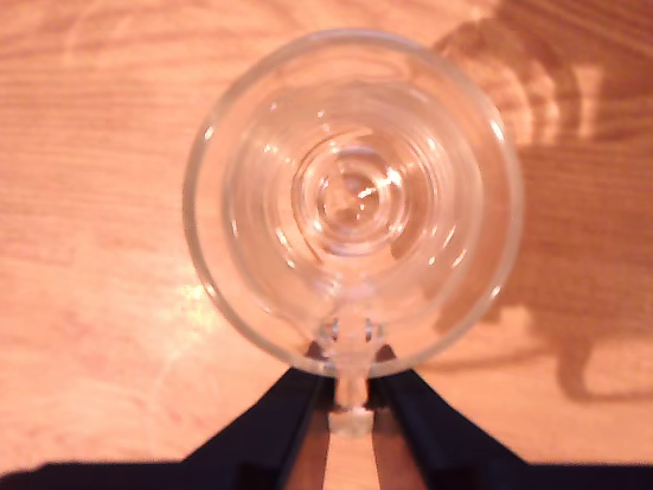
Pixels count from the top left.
distance camera the spot at x=542, y=344
Report lengths in inches. Answer in a sentence.
The photo places the spot at x=542, y=344 at a depth of 8.4 in.
The spot at x=427, y=1 is how far from the camera (inches)? Answer in a sentence.
The camera is separated from the spot at x=427, y=1 by 7.9 in.
is the camera less than 3.7 in away from the spot at x=45, y=254
no
Does the gap between the lens and the spot at x=546, y=205 exceed 14 in?
no
